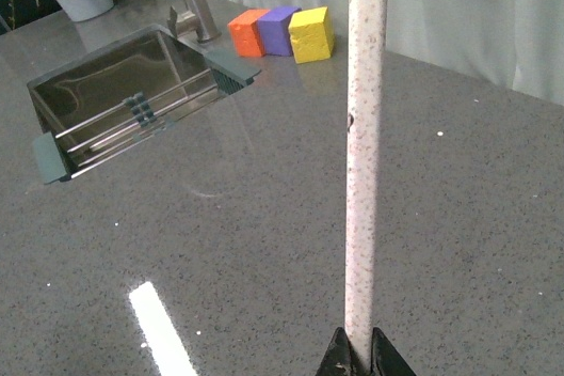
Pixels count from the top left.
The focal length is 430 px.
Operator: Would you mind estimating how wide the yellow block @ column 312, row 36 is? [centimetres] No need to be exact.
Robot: The yellow block @ column 312, row 36: about 7 centimetres.
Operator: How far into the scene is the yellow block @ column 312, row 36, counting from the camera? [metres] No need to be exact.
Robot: About 0.68 metres.
